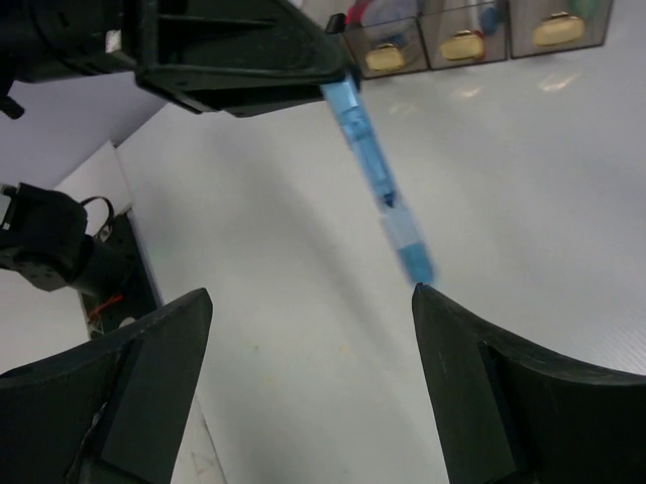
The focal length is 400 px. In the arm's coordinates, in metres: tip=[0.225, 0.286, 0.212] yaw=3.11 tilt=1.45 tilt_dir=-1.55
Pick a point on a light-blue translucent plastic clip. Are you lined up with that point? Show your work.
Light-blue translucent plastic clip: pixel (402, 231)
Spot straight below the gripper: (421, 394)
Offset right in the picture ≈ 0.033 m (as if seen from straight overhead; perspective puts the point's pixel left of the landing spot)
Offset up in the picture ≈ 0.033 m
Picture right, in the arm's axes = (cos(yaw), sin(yaw)) = (cos(3.11), sin(3.11)) = (-1.000, 0.032)
Picture up, in the arm's axes = (-sin(yaw), cos(yaw)) = (-0.032, -1.000)
Move = offset right × picture right + offset up × picture up = 0.033 × (-1.000, 0.032) + 0.033 × (-0.032, -1.000) = (-0.034, -0.032) m
Goal = tip + move = (0.225, 0.286) + (-0.034, -0.032) = (0.191, 0.254) m
Distance to move = √((-0.034)² + (-0.032)²) = 0.047 m
Lined up (within 0.02 m)? 0.047 ≥ 0.02, so no
